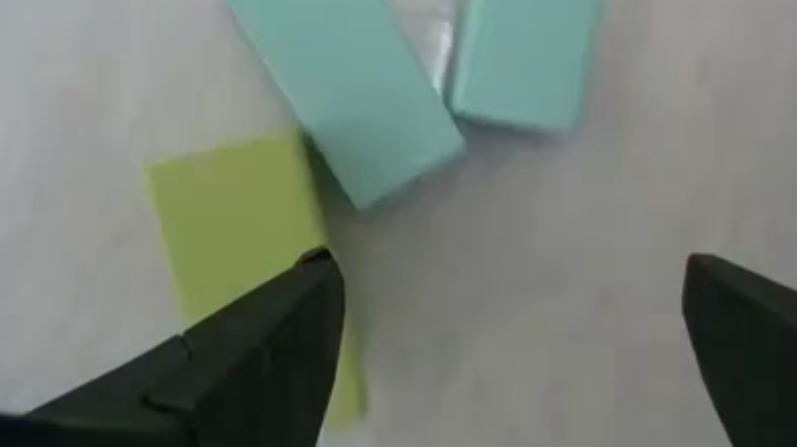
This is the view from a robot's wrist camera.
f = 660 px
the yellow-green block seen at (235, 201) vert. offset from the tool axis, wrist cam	Up 0.6 cm.
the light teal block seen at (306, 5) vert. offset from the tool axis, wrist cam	Up 4.0 cm.
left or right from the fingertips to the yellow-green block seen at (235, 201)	Left.
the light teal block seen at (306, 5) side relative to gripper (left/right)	Left.
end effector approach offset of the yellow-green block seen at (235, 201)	2.0 cm.
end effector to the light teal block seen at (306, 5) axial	4.6 cm.
